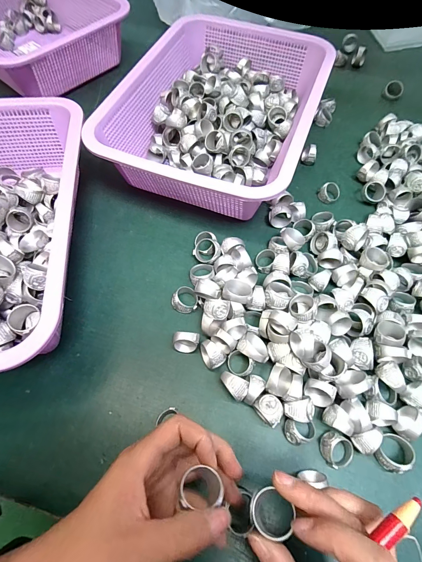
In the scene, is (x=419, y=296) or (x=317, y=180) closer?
(x=419, y=296)

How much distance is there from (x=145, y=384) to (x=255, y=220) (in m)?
0.22

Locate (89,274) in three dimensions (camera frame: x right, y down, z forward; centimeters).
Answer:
(-13.3, -0.7, 33.4)

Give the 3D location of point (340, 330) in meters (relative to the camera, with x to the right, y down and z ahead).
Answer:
(0.124, 0.048, 0.292)

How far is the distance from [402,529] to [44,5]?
2.715 feet

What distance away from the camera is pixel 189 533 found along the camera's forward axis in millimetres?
150

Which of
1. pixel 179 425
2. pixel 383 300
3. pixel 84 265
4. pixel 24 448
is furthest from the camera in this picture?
pixel 84 265

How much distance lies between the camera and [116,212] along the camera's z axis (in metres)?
0.37

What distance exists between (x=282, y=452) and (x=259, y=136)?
354mm

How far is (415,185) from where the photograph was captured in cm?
34.8

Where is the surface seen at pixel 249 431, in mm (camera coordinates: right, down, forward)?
(33, 130, 261)

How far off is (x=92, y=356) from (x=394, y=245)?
0.33 m

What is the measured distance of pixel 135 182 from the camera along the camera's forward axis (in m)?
0.37

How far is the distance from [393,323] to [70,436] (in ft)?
0.99

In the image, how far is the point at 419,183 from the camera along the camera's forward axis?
346 millimetres

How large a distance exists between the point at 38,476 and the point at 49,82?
1.618 ft

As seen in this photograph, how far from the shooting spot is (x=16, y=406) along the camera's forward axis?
270 mm

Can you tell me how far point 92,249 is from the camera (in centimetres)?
34.7

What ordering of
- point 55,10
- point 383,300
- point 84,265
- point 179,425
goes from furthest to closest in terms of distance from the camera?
point 55,10
point 84,265
point 383,300
point 179,425

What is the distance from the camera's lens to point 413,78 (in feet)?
1.62

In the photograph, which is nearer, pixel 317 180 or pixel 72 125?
pixel 72 125

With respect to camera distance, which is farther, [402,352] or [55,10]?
[55,10]

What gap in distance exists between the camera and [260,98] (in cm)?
39.3
